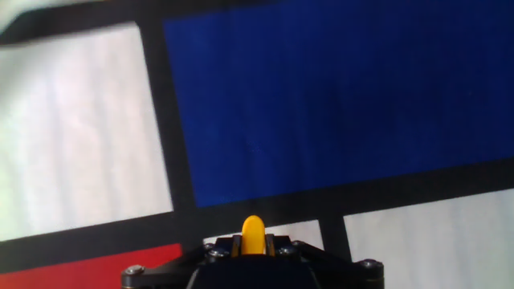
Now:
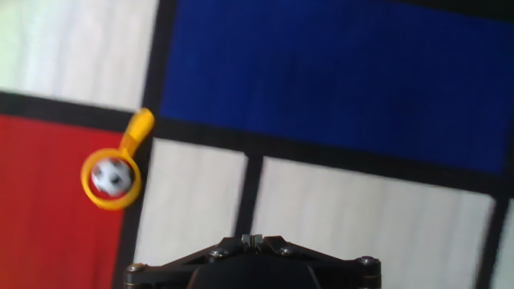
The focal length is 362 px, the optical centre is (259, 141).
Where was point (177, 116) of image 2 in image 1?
[219, 199]
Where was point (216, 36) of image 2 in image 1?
[233, 90]
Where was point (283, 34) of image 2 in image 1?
[310, 60]
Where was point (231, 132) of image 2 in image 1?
[290, 197]
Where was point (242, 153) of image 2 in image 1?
[312, 218]
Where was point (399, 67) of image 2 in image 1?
[463, 48]
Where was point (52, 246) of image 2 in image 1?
out of view
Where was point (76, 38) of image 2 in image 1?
[72, 150]
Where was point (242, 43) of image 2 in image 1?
[266, 87]
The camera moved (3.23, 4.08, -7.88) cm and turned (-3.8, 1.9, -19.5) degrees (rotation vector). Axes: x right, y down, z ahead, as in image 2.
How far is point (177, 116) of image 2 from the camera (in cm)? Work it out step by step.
In image 1: (219, 199)
Lens distortion: small
With the camera's turn undone = (219, 199) rotated by (3.8, -1.9, 19.5) degrees = (194, 157)
Disparity in y = 157 − 116 = 41 px
Pixels from centre = 157 − 141 = 16 px
Depth = (focal length × move down − pixels from centre × move ahead) ÷ disparity = (362 × 4.08 − 16 × (-7.88)) ÷ 41 = (1476.96 − (-126.08)) ÷ 41 = 1603.04 ÷ 41 = 39.1 cm
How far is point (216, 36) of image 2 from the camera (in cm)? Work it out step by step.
In image 1: (233, 90)
Lens distortion: small
With the camera's turn undone = (233, 90) rotated by (3.8, -1.9, 19.5) degrees = (244, 58)
Disparity in x = 244 − 216 = 28 px
Pixels from centre = 244 − 259 = -15 px
Depth = (focal length × move right − pixels from centre × move ahead) ÷ disparity = (362 × 3.23 − (-15) × (-7.88)) ÷ 28 = (1169.26 − 118.2) ÷ 28 = 1051.06 ÷ 28 = 37.5 cm
